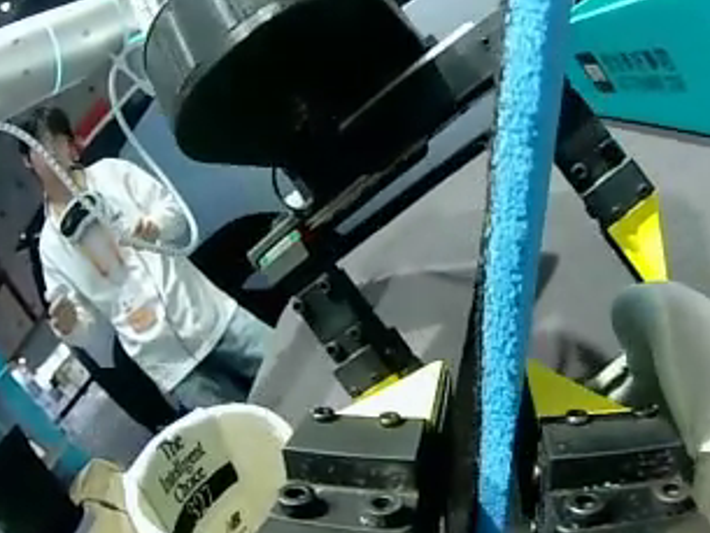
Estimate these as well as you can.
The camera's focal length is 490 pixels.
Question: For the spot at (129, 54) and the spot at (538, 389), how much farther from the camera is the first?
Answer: 0.498 meters

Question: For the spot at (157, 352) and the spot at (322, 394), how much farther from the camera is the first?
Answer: 0.894 meters

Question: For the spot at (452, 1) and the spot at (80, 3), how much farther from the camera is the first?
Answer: 1.760 meters

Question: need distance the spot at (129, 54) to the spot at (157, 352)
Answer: 1.020 meters

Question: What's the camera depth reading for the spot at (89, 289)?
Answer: 1.413 meters

